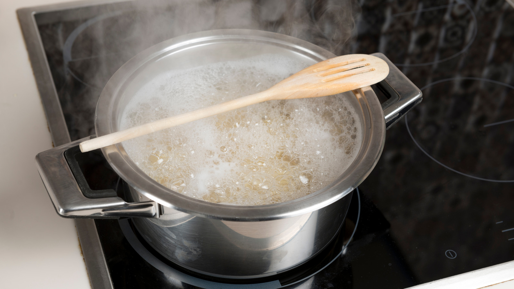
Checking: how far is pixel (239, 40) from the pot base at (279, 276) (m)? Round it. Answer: Approx. 0.25 m.
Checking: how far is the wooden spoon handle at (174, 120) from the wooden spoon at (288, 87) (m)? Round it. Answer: Approx. 0.12 m.
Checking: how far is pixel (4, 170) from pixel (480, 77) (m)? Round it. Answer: Approx. 0.56 m.
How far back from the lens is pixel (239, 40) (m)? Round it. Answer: Approx. 0.55 m.
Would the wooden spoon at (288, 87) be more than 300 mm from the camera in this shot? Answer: Yep.
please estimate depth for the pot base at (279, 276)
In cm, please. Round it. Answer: Approx. 48 cm.
